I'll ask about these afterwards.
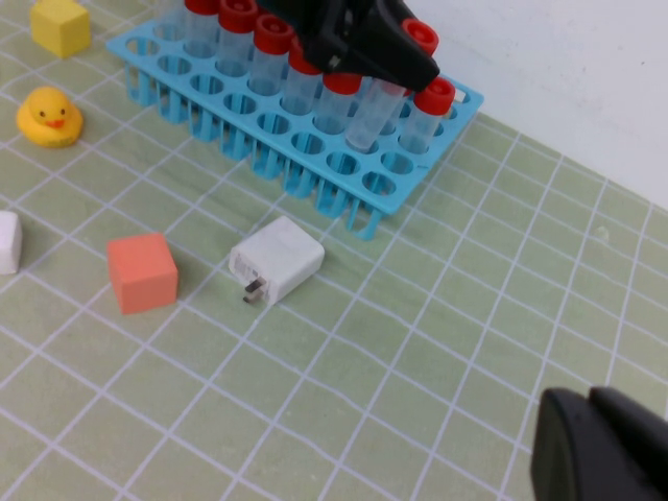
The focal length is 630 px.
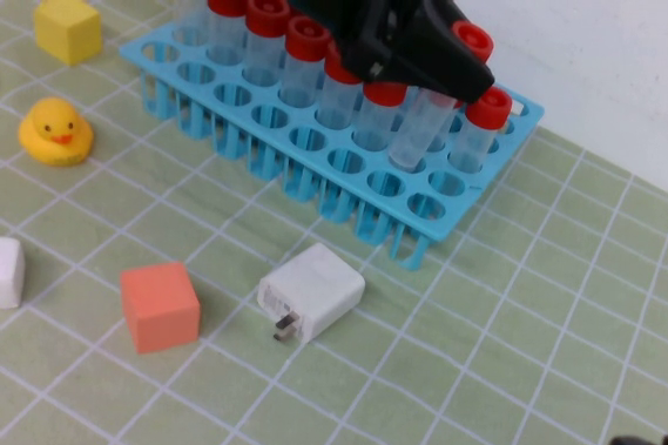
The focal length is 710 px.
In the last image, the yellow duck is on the left.
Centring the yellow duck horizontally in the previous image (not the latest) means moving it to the right.
